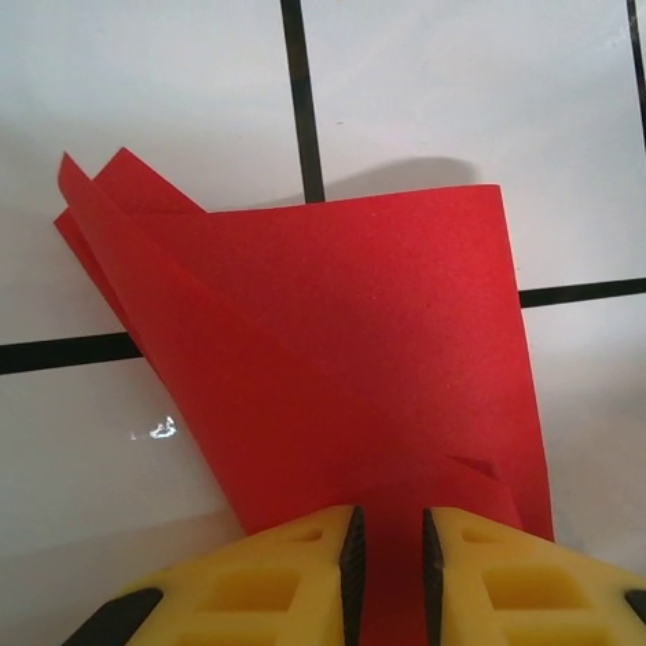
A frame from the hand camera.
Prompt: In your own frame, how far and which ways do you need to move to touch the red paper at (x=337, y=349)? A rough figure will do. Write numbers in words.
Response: ten millimetres left; twenty-nine millimetres up; twelve millimetres forward

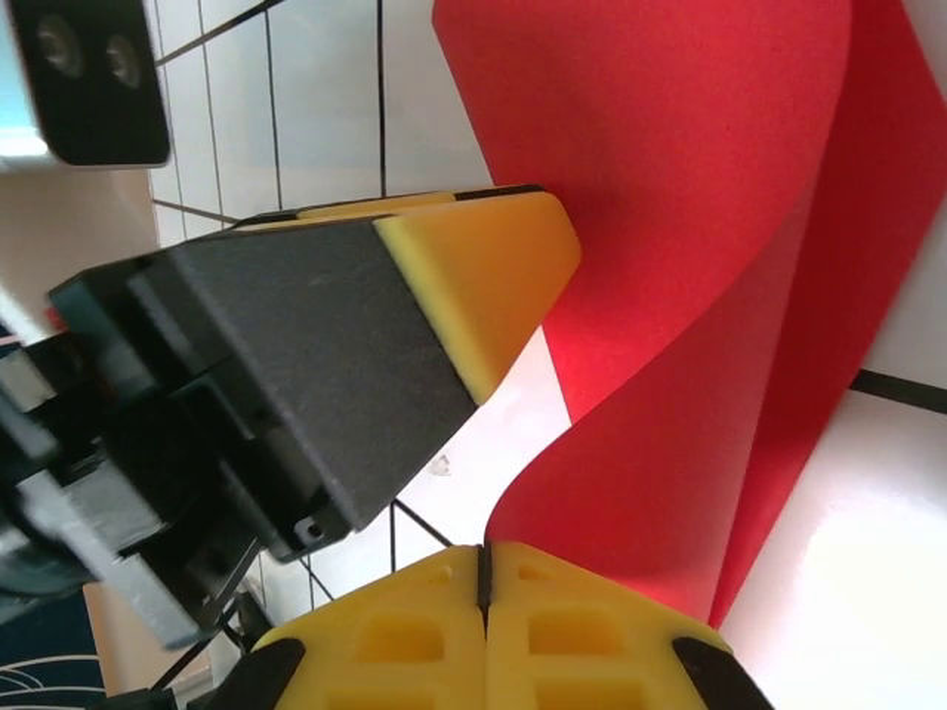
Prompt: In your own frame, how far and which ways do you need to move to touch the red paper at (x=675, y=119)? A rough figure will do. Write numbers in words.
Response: thirty-seven millimetres right; sixty-four millimetres up; fifty-three millimetres forward

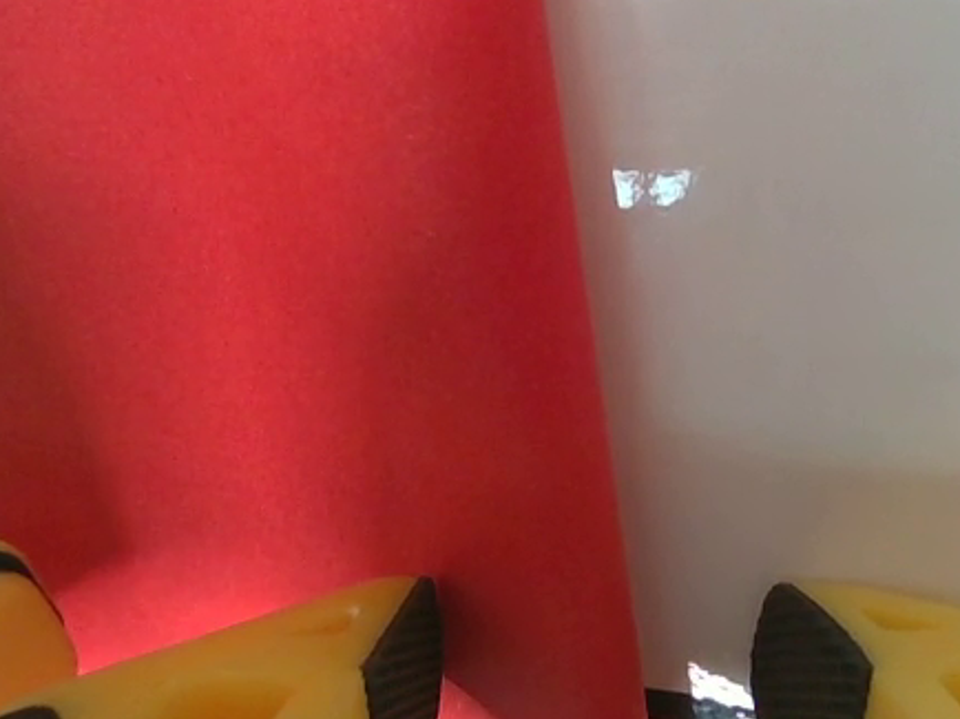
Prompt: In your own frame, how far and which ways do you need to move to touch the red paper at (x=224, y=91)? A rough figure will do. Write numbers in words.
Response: forty-one millimetres left; fifty millimetres up; twenty-four millimetres forward

